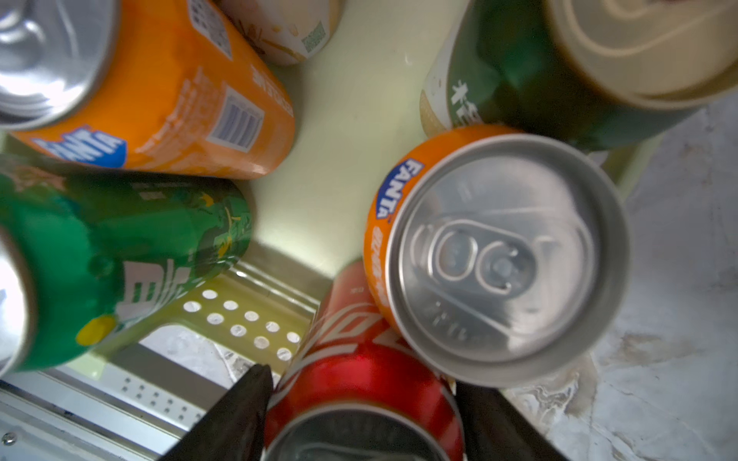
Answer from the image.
Prompt: Which direction should a lid resting on the red can near (350, 360) be shifted in the image to cover the orange can near (502, 256) instead, right or left?
Response: right

Prompt: If this photo were rotated 90 degrees counterclockwise, would the red can near (350, 360) be above or below the orange can near (502, 256)?
Response: below

